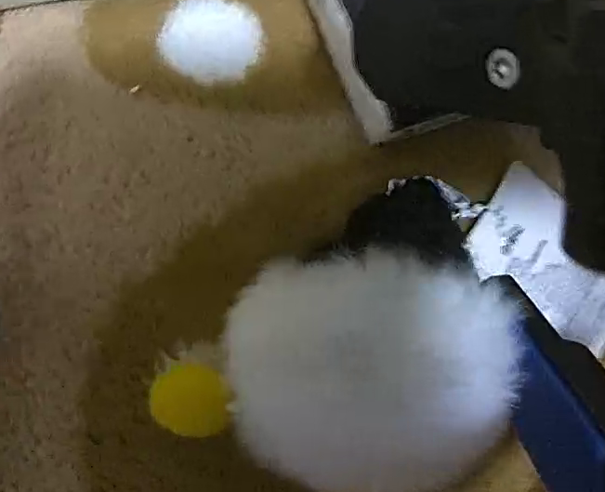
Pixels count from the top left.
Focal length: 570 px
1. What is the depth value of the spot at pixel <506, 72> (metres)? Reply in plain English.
The depth is 0.068 metres.
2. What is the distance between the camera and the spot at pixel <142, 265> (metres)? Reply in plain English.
The spot at pixel <142, 265> sits about 0.123 metres away.
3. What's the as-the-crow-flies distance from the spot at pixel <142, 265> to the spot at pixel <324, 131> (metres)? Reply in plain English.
Somewhere around 0.053 metres.
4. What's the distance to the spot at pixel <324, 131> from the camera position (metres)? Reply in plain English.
Roughly 0.135 metres.
